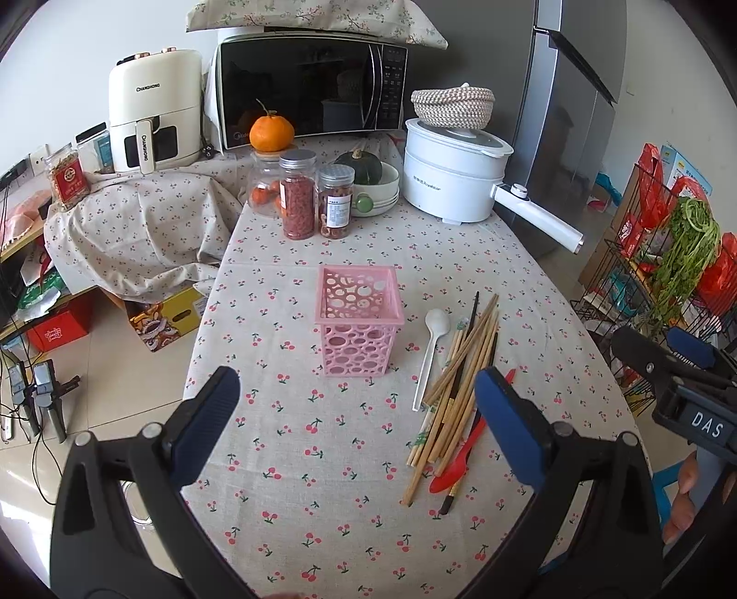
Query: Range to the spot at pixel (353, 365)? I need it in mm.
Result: Approx. 287mm
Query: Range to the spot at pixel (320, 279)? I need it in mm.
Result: Approx. 267mm
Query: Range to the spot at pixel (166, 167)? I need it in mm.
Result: Approx. 478mm
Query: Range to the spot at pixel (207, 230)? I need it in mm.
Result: Approx. 571mm
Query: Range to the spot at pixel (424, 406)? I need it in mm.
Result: Approx. 278mm
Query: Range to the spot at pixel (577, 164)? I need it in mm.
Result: Approx. 688mm
